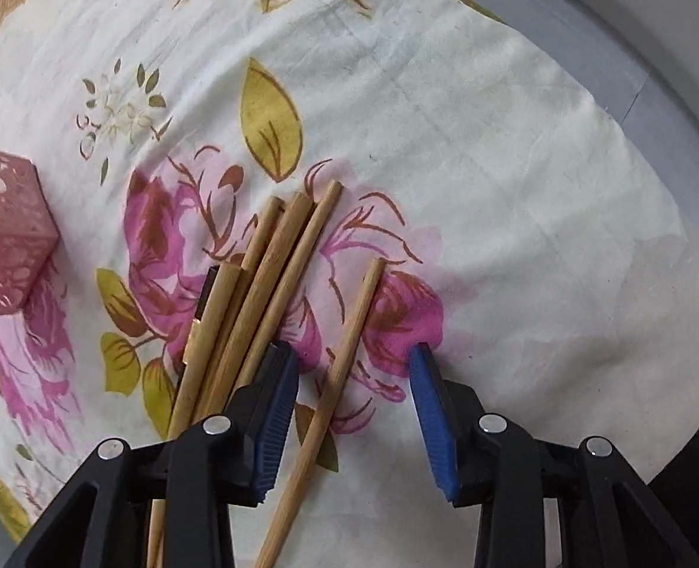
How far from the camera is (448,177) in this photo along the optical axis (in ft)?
0.384

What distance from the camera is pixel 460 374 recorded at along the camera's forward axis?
0.397ft

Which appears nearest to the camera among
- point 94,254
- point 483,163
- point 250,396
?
point 250,396

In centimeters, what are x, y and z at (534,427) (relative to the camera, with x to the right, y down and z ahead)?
(7.0, 5.5, 11.7)

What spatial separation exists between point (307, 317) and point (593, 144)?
0.126 m

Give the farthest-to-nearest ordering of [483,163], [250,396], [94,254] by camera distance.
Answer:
1. [94,254]
2. [483,163]
3. [250,396]

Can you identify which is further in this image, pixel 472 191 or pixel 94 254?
pixel 94 254

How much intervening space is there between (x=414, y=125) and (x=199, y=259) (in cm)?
9.4

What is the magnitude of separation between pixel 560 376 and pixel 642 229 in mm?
66

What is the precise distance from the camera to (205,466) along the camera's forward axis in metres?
0.066

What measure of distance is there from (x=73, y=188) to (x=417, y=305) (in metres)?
0.174

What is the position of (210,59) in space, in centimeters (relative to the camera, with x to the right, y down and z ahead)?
(-6.1, -9.6, 12.7)

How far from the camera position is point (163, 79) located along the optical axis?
131 mm

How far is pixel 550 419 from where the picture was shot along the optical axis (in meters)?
0.116

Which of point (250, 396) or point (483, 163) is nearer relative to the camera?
point (250, 396)

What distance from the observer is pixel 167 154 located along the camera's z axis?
0.132 metres

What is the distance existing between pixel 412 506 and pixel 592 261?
117mm

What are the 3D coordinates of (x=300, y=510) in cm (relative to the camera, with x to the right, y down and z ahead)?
(-2.1, 9.7, 13.3)

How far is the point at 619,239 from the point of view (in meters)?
0.108

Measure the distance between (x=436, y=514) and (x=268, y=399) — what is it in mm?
91

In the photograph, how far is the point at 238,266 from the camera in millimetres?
124

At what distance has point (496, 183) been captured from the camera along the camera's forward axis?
0.114m
